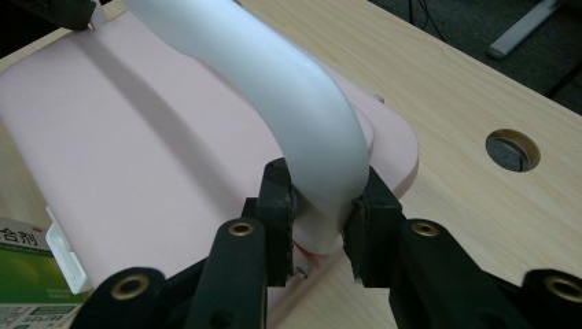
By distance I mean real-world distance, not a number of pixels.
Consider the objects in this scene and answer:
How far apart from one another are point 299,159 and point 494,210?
269 millimetres

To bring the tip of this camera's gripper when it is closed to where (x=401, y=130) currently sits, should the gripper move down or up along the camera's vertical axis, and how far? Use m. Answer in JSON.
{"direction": "up", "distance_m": 0.021}

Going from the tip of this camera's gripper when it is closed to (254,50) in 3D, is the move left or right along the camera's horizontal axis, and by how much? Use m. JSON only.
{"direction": "left", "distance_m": 0.017}

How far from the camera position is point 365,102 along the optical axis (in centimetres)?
14.2

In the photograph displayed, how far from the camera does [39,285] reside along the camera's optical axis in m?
0.23

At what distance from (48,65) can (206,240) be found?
157 mm

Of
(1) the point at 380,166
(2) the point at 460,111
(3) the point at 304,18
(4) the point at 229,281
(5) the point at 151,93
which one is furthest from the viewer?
(3) the point at 304,18

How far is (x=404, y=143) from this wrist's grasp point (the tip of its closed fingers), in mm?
44

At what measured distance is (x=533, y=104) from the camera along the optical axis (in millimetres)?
318

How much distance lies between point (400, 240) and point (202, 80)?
0.13m

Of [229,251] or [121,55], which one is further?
[121,55]

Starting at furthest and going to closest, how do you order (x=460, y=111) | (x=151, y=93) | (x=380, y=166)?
1. (x=460, y=111)
2. (x=151, y=93)
3. (x=380, y=166)

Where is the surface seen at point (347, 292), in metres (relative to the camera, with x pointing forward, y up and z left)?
(0.244, -0.106, -0.047)

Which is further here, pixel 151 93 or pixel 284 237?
pixel 151 93

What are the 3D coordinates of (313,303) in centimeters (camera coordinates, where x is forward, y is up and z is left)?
(24.2, -11.4, -1.9)

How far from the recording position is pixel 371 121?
13.1 centimetres

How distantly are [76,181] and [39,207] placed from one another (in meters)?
0.25

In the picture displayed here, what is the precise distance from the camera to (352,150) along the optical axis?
0.239 ft

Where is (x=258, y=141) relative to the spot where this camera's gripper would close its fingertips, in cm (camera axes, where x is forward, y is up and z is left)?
(1.5, 1.6, 2.2)

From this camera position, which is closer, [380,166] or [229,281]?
[229,281]

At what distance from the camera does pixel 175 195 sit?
0.365ft

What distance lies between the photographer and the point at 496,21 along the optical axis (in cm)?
125.6

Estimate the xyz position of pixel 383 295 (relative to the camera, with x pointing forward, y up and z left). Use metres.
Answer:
(0.242, -0.107, -0.076)

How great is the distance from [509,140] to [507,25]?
1.27 m

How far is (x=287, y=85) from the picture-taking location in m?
0.07

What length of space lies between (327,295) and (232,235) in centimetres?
20.3

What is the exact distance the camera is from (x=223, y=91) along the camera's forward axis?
0.498 ft
